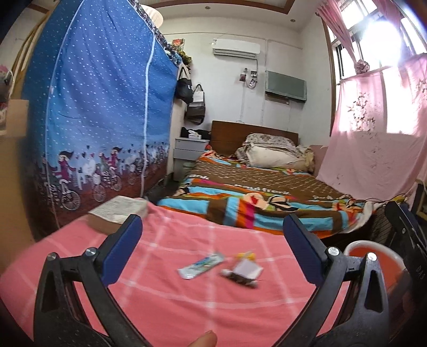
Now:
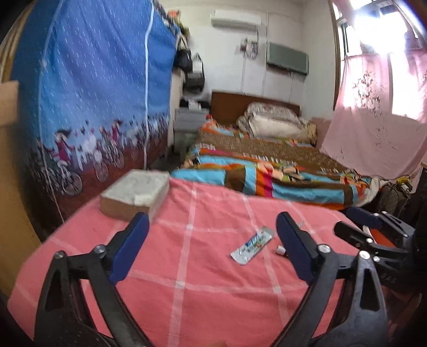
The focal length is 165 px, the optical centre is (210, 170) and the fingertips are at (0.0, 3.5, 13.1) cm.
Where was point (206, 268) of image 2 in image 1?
[155, 276]
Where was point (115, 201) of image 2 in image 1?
[99, 218]
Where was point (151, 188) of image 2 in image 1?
[129, 211]
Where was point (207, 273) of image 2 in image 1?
[154, 280]
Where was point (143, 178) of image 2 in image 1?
[124, 202]
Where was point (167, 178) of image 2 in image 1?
[145, 204]
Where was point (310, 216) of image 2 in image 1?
[273, 245]
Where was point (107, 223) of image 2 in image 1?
[92, 234]
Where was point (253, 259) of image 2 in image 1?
[198, 277]
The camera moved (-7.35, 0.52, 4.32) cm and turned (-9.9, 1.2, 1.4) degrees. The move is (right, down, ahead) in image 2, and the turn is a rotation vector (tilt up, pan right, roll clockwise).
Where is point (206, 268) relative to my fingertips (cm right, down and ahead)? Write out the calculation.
Same point in image 1: (155, 276)
Lens distortion: too large to triangulate
Depth ≈ 16.3 cm
Right of the camera ≈ -0.4 cm
Down from the camera ≈ 11.1 cm
From the fingertips = (right, down, depth) − fingertips = (-0.4, 11.1, 16.3) − (0.0, 3.5, 13.1) = (-0.4, 7.6, 3.2) cm
Would closing now pinch that exact spot? no
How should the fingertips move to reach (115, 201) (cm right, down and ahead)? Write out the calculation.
Same point in image 1: (99, 218)
Lens distortion: too large to triangulate
Depth ≈ 21.4 cm
Right of the camera ≈ -14.2 cm
Down from the camera ≈ 4.7 cm
From the fingertips = (right, down, depth) − fingertips = (-14.2, 4.7, 21.4) − (0.0, 3.5, 13.1) = (-14.2, 1.2, 8.3) cm
Would closing now pinch that exact spot? no
